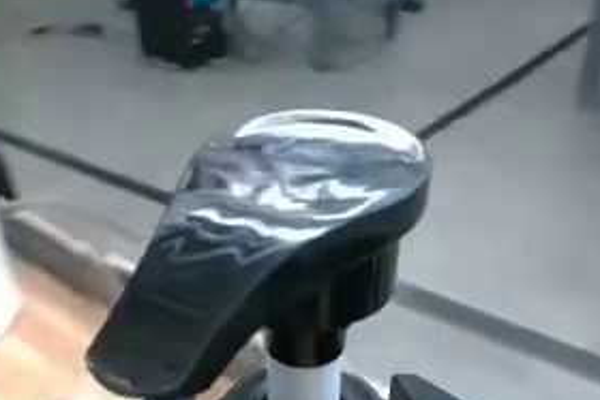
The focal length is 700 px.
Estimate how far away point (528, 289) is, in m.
1.793
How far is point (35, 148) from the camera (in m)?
2.782
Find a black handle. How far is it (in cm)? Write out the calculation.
Position in the image: (298, 200)
Opposite edges: (168, 212), (362, 316)
Apparent size = sqrt((362 - 168)**2 + (316 - 212)**2) = 220 px
Actual size ~ 2.4 cm
Depth = focal length * actual size / apparent size = 700 * 2.4 / 220 = 7.6 cm
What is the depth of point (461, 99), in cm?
283.7
